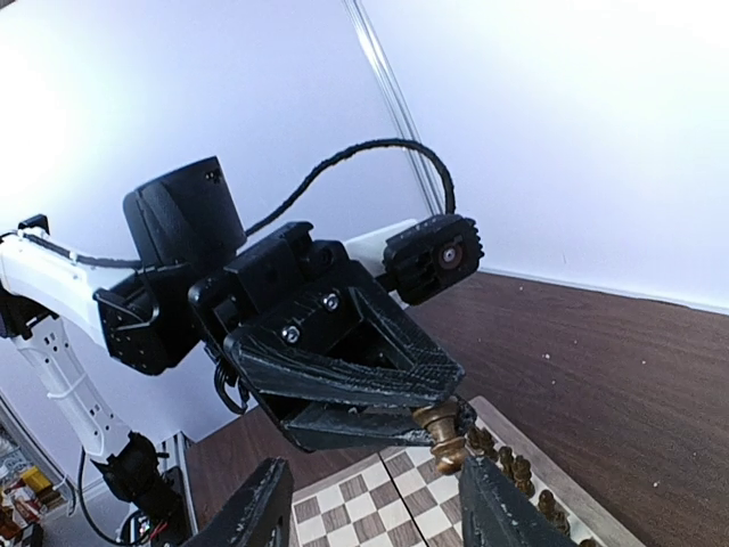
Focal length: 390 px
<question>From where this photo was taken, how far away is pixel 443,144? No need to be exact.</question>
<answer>77 cm.</answer>
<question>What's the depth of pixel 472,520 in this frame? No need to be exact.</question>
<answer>8 cm.</answer>
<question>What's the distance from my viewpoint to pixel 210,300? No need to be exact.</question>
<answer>15 cm.</answer>
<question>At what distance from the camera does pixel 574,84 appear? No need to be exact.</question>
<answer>47 cm.</answer>
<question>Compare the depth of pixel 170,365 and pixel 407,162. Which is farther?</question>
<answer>Pixel 407,162.</answer>
